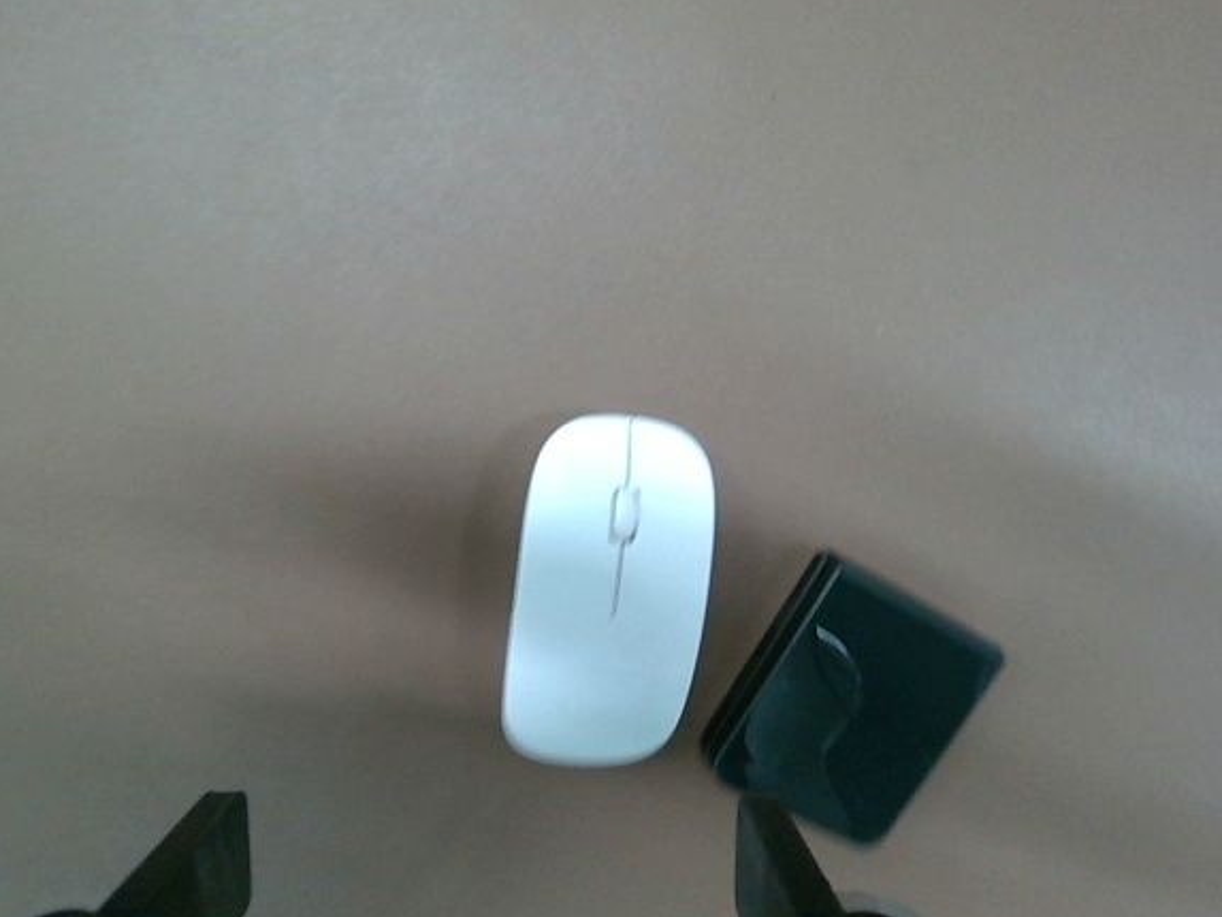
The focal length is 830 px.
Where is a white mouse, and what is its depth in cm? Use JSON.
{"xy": [617, 529], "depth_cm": 25.2}
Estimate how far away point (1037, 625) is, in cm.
29.7
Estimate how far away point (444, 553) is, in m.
0.265
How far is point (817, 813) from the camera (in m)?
0.295
